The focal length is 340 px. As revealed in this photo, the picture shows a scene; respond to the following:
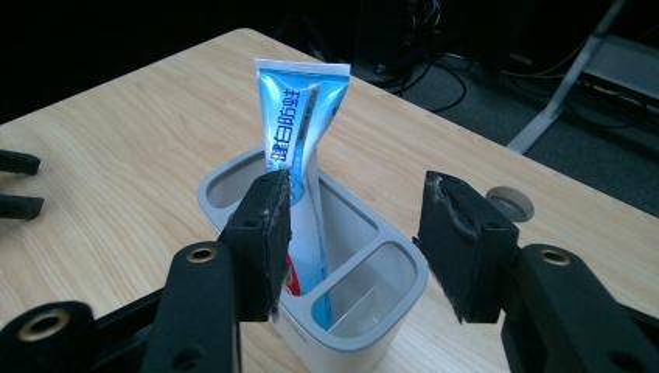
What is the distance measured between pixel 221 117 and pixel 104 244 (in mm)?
211

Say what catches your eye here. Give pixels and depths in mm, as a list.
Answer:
- holder [311, 296]: 172 mm
- toothpaste tube [303, 156]: 185 mm

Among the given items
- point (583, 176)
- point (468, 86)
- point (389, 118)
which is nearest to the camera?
point (389, 118)

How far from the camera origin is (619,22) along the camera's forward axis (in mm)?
1264

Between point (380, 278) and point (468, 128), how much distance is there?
4.513 feet

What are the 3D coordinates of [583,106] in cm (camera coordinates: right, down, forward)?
(122.1, -38.7, 159.7)

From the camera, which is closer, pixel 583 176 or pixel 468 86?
pixel 583 176

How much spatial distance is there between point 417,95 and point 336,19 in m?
0.504

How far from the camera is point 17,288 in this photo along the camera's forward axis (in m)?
0.291

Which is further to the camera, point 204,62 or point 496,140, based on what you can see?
point 496,140

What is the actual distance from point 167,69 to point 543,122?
1500 millimetres

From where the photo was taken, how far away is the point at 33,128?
0.432 m

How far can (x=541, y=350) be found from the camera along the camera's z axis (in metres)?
0.063

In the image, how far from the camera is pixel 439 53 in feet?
5.971

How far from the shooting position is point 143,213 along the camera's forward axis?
1.127 ft

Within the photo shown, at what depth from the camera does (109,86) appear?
49.7 centimetres

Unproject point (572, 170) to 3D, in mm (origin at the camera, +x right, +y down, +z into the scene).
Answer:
(959, -68, 1310)

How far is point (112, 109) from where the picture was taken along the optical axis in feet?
1.508
